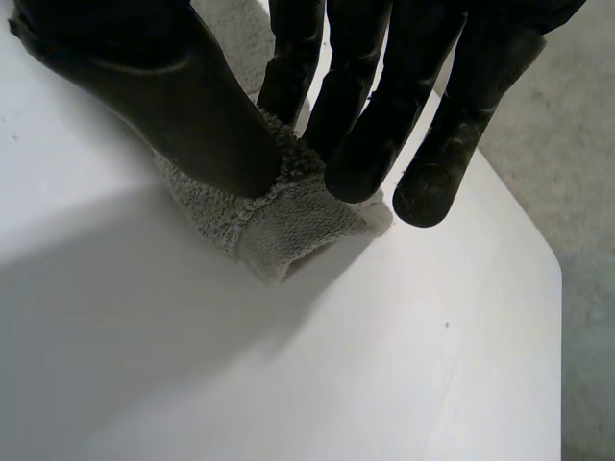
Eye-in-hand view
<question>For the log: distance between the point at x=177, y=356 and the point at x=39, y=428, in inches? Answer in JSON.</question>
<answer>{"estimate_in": 1.8}</answer>
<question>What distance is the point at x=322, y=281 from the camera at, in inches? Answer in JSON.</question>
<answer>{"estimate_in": 8.5}</answer>
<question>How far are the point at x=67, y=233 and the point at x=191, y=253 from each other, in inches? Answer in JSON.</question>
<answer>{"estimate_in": 2.0}</answer>
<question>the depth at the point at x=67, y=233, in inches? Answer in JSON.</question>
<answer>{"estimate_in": 5.7}</answer>
